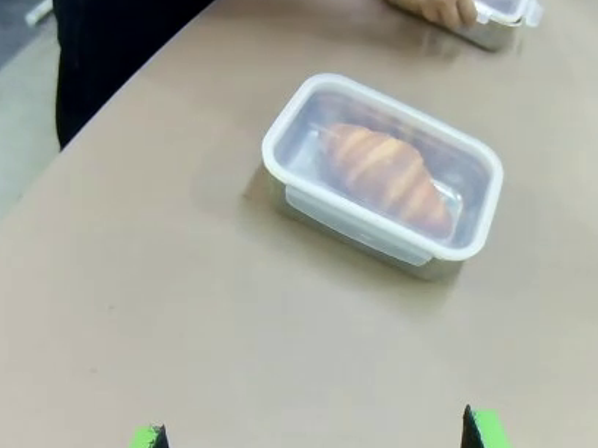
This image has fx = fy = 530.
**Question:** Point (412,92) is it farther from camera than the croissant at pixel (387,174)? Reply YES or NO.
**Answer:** YES

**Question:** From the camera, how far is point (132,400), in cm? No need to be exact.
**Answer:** 35 cm

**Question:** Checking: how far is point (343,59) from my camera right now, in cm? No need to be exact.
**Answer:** 58 cm

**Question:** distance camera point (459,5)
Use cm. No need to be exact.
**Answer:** 58 cm

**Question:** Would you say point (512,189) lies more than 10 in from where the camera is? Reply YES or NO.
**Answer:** YES

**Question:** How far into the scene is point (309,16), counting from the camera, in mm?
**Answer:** 610 mm

